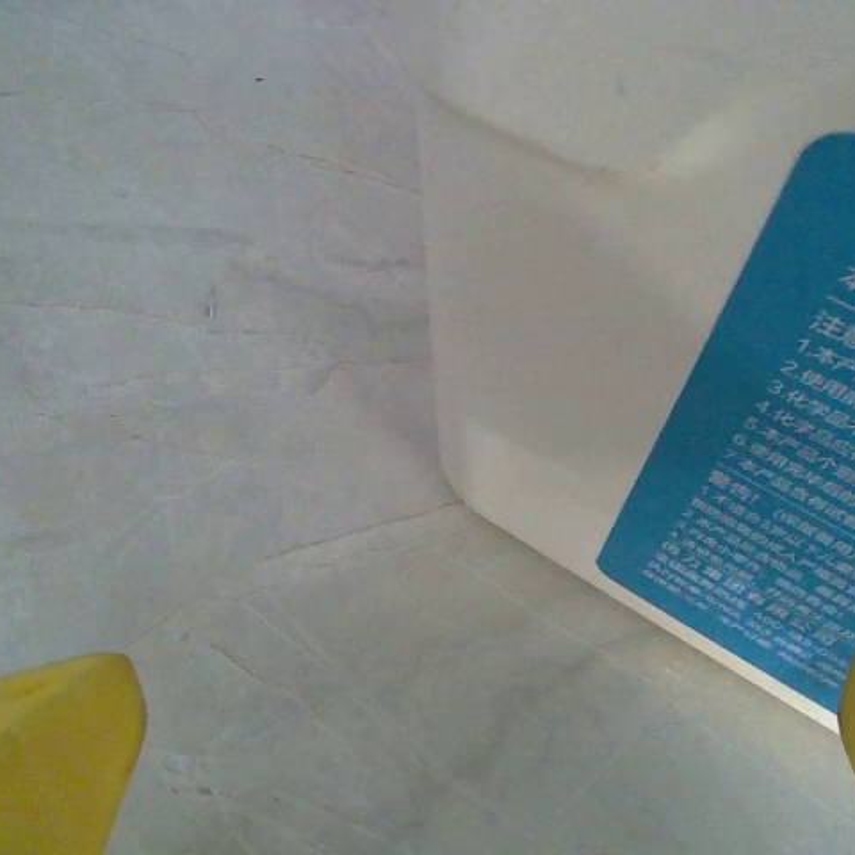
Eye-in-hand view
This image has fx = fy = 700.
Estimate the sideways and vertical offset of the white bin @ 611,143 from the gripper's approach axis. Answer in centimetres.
right by 1.2 centimetres, up by 6.7 centimetres
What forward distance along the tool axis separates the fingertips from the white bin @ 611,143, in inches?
0.4 inches
